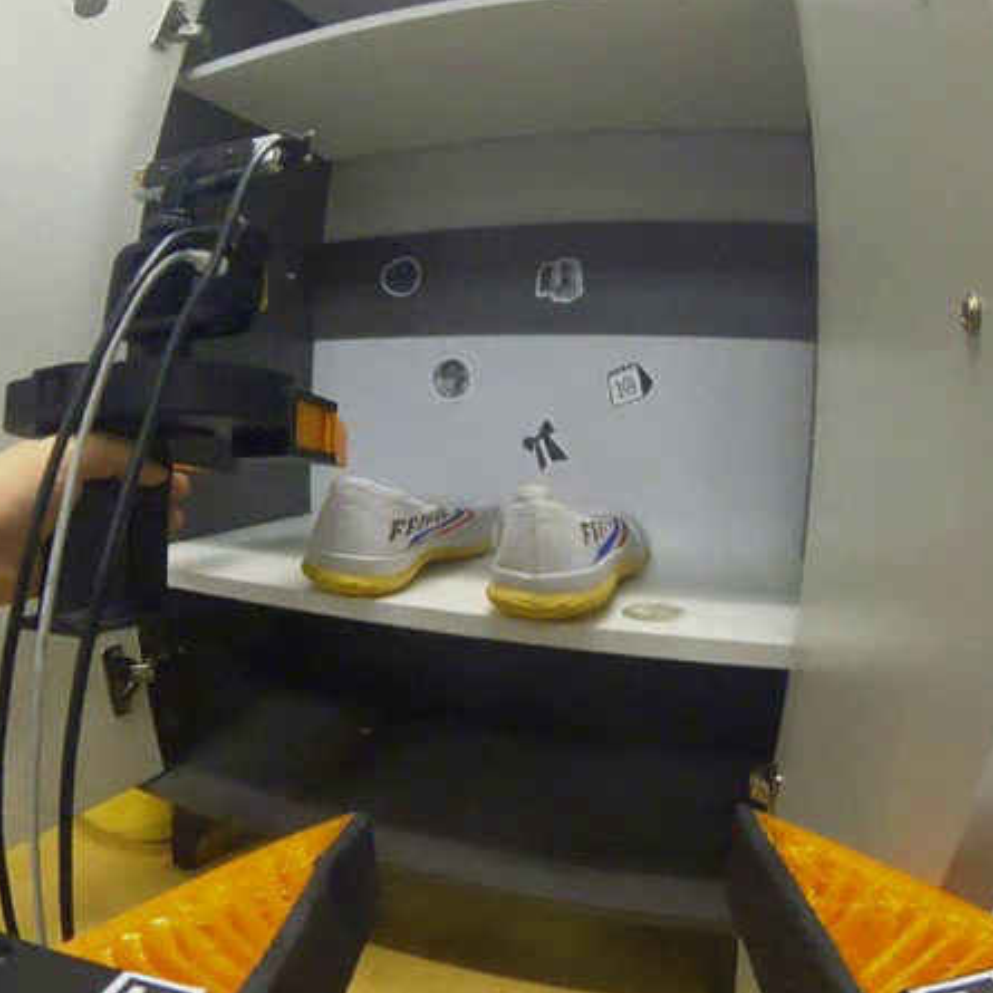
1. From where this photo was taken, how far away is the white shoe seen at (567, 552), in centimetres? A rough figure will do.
The camera is 37 cm from the white shoe seen at (567, 552).
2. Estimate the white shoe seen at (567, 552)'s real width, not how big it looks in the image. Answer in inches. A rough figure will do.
It measures about 3 in.
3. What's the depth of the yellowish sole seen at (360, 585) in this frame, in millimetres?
Estimated at 422 mm.
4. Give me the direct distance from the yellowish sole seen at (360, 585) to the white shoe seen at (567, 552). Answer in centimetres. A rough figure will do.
Around 14 cm, point to point.
